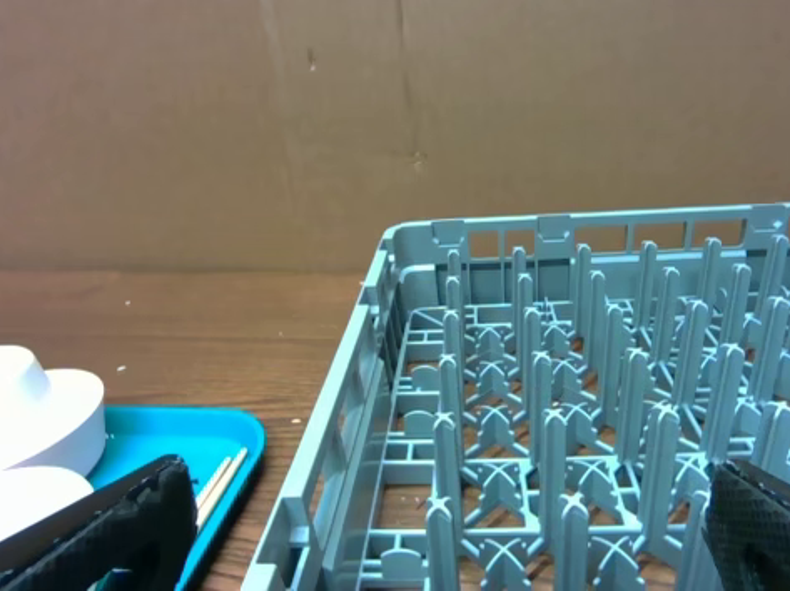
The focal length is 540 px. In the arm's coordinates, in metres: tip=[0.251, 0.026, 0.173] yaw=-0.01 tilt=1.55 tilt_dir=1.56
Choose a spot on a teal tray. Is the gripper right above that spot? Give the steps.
Teal tray: at (199, 433)
Going straight down, the gripper lands: below the image
Gap right in the image ≈ -0.196 m
Gap up in the image ≈ 0.238 m
Image right, in the arm's axes = (cos(yaw), sin(yaw)) = (cos(-0.01), sin(-0.01)) = (1.000, -0.010)
Image up, in the arm's axes = (-sin(yaw), cos(yaw)) = (0.010, 1.000)
Move = gap right * image right + gap up * image up = -0.196 * (1.000, -0.010) + 0.238 * (0.010, 1.000) = (-0.194, 0.240) m
New position = tip + move = (0.251, 0.026) + (-0.194, 0.240) = (0.057, 0.266) m
Distance to move = sqrt((-0.194)^2 + 0.240^2) = 0.309 m
Lined up (within 0.02 m)? 0.309 >= 0.02, so no
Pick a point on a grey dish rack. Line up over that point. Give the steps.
Grey dish rack: at (693, 304)
Going straight down, the gripper lands: below the image
Gap right in the image ≈ 0.152 m
Gap up in the image ≈ 0.245 m
Image right, in the arm's axes = (cos(yaw), sin(yaw)) = (cos(-0.01), sin(-0.01)) = (1.000, -0.010)
Image up, in the arm's axes = (-sin(yaw), cos(yaw)) = (0.010, 1.000)
Move = gap right * image right + gap up * image up = 0.152 * (1.000, -0.010) + 0.245 * (0.010, 1.000) = (0.154, 0.243) m
New position = tip + move = (0.251, 0.026) + (0.154, 0.243) = (0.405, 0.269) m
Distance to move = sqrt(0.154^2 + 0.243^2) = 0.288 m
Lined up before the move (within 0.02 m)? 0.288 >= 0.02, so no
